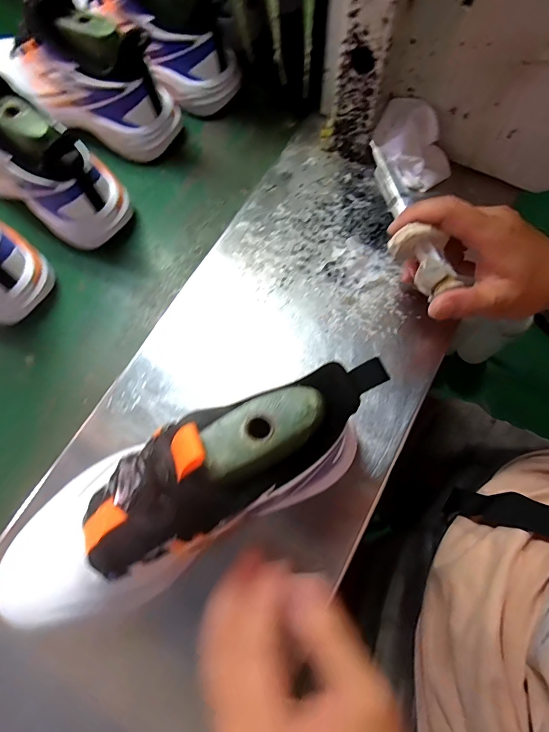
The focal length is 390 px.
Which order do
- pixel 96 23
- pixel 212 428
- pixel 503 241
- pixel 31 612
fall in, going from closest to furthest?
pixel 212 428 < pixel 31 612 < pixel 503 241 < pixel 96 23

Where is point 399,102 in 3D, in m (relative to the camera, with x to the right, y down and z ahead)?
(0.118, -0.248, 0.371)

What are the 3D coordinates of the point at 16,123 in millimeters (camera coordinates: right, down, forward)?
(-219, -206, 335)

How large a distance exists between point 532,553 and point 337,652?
0.22 metres

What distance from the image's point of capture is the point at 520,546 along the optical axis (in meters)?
0.32

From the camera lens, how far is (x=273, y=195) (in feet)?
1.30

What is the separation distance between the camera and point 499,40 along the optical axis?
29.7 cm

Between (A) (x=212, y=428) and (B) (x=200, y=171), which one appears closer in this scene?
(A) (x=212, y=428)

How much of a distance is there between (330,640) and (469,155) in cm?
43.0

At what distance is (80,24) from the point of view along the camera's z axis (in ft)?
1.21

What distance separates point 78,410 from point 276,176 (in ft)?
0.99

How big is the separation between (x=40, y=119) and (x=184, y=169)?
15.4cm

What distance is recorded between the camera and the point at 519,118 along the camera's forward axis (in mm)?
337

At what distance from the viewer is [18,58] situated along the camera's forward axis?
41.9cm

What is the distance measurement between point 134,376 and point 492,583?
0.34 meters

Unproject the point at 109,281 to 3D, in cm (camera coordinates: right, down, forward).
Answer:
(-17.3, -8.8, 41.3)

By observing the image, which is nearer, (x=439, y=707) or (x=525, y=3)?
(x=525, y=3)

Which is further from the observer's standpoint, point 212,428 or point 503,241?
point 503,241

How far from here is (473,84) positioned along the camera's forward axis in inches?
13.09

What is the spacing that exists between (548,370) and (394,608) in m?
0.87

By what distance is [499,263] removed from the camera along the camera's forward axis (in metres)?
0.27

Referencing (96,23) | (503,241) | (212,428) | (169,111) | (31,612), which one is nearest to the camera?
(212,428)

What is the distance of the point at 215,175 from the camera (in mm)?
454
